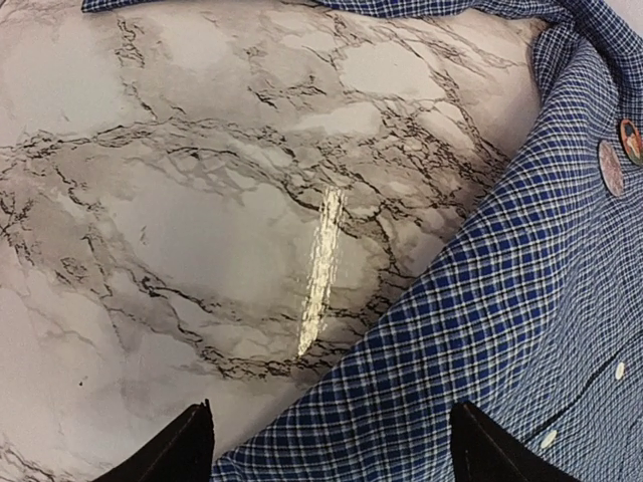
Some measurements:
Which way should I jog the tool to line it up with the white button @ (550, 437), left or right?
Answer:
right
how far forward along the approach axis is the white button @ (550, 437) relative to the finger tips
Use millimetres.
Answer:
25
Using the camera on the wrist, should the hand be nudged up or down to point right at the white button @ (550, 437)?
Answer:
down
